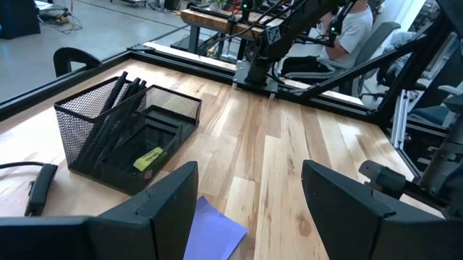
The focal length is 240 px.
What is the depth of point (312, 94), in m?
0.640
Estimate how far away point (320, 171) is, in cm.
9.0
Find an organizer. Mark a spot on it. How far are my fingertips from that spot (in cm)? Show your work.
Where the fingertips would meet: at (254, 172), depth ~ 11.0 cm
Organizer: at (150, 123), depth ~ 36.6 cm
Forward = object depth - fingertip depth = 36.6 - 11.0 = 25.6 cm
Right of the fingertips ~ -14.0 cm
Down from the fingertips ~ -3.3 cm
Straight-line distance = sqrt(forward**2 + right**2 + down**2) = sqrt(25.6**2 + (-14.0)**2 + (-3.3)**2) = 29.4 cm
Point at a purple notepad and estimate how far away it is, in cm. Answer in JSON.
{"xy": [218, 234], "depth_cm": 28.3}
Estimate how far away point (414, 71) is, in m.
0.558
